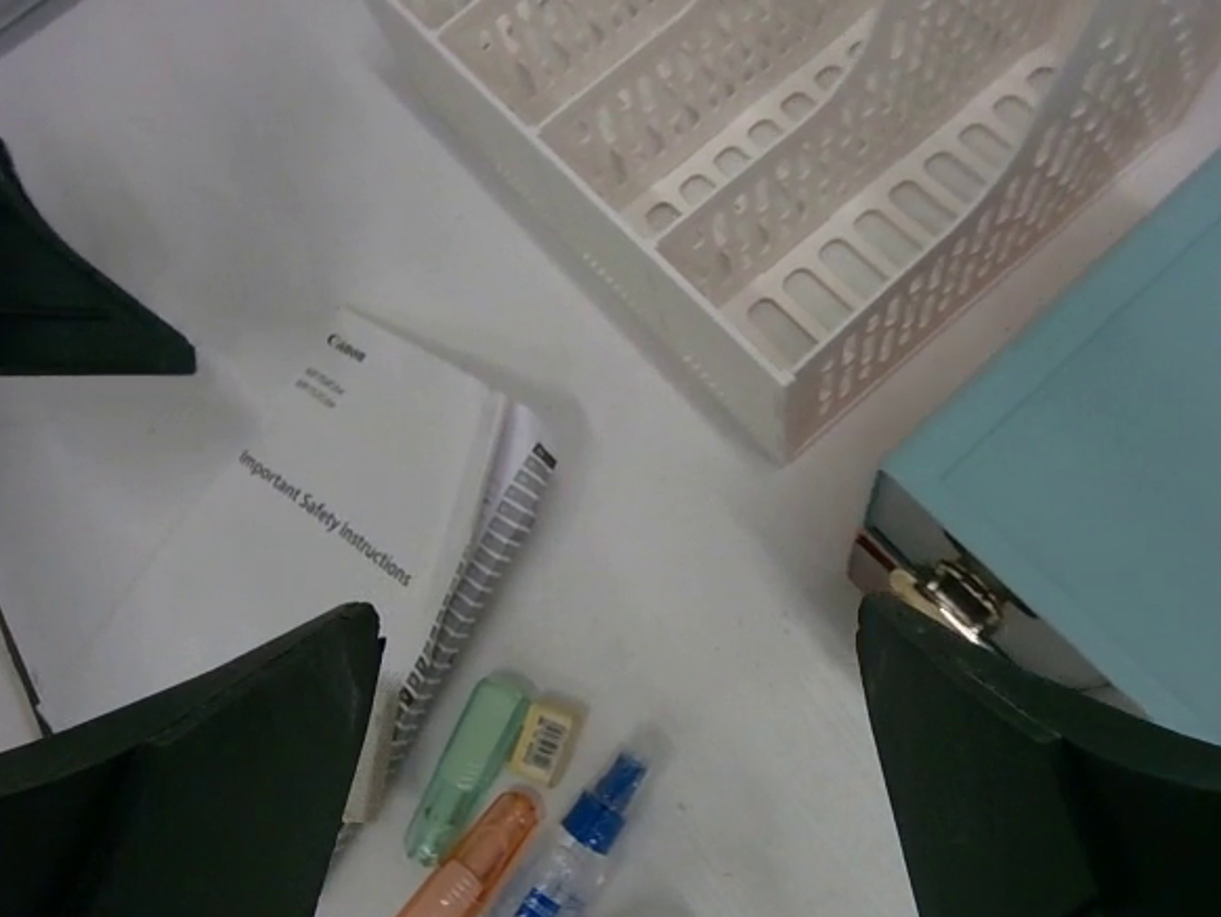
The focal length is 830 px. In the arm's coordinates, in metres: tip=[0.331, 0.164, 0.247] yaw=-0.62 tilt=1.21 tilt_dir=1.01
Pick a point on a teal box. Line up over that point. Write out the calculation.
Teal box: pixel (1100, 508)
Spot straight below the gripper: (709, 720)
Error right in the picture: about 0.116 m
Error up in the picture: about 0.039 m
Picture right, in the arm's axes = (cos(yaw), sin(yaw)) = (cos(-0.62), sin(-0.62)) = (0.814, -0.581)
Picture up, in the arm's axes = (-sin(yaw), cos(yaw)) = (0.581, 0.814)
Move = error right * picture right + error up * picture up = 0.116 * (0.814, -0.581) + 0.039 * (0.581, 0.814) = (0.117, -0.036) m
Target = tip + move = (0.331, 0.164) + (0.117, -0.036) = (0.448, 0.128) m
Length of the move = sqrt(0.117^2 + (-0.036)^2) = 0.122 m
Lined up already (within 0.02 m)? 0.122 >= 0.02, so no
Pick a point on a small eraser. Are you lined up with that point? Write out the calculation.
Small eraser: pixel (542, 754)
Spot straight below the gripper: (709, 720)
Error right in the picture: about -0.071 m
Error up in the picture: about -0.014 m
Picture right, in the arm's axes = (cos(yaw), sin(yaw)) = (cos(-0.62), sin(-0.62)) = (0.814, -0.581)
Picture up, in the arm's axes = (-sin(yaw), cos(yaw)) = (0.581, 0.814)
Move = error right * picture right + error up * picture up = -0.071 * (0.814, -0.581) + (-0.014) * (0.581, 0.814) = (-0.066, 0.030) m
Target = tip + move = (0.331, 0.164) + (-0.066, 0.030) = (0.265, 0.194) m
Length of the move = sqrt((-0.066)^2 + 0.030^2) = 0.072 m
Lined up (within 0.02 m)? 0.072 >= 0.02, so no
